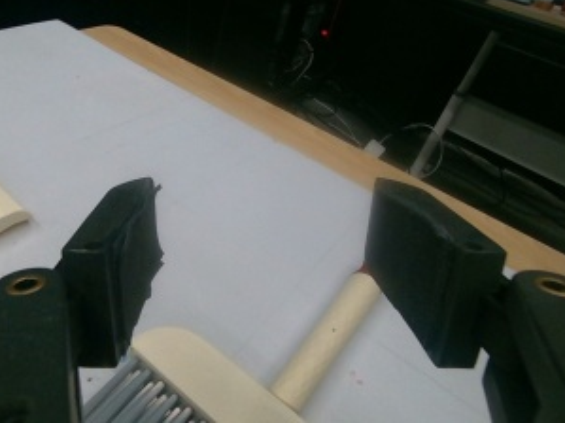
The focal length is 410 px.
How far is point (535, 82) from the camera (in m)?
1.304
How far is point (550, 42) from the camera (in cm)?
83.6
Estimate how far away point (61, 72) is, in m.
0.484
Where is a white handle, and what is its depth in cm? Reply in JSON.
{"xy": [301, 376], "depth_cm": 22.6}
